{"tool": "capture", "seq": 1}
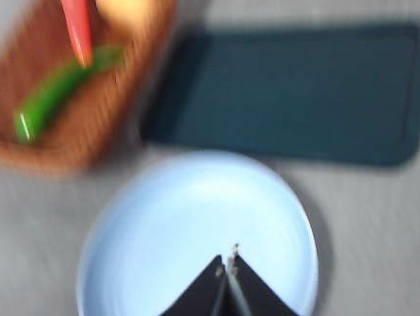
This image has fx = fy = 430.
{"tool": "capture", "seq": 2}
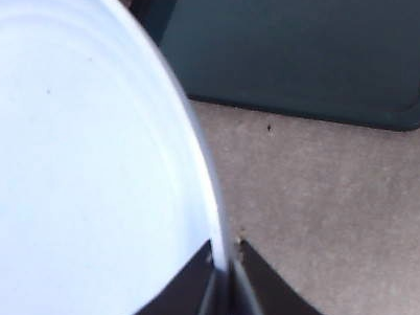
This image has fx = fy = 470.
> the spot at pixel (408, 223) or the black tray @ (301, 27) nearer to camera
The spot at pixel (408, 223) is closer to the camera.
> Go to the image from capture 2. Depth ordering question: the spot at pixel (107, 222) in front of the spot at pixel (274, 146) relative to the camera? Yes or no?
Yes
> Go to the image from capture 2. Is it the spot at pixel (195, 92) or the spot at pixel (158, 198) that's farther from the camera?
The spot at pixel (195, 92), by depth.
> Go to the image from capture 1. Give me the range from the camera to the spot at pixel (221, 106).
Somewhere near 17.3 in.
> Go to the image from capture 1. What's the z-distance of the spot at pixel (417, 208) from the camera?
The spot at pixel (417, 208) sits about 12.9 in away.
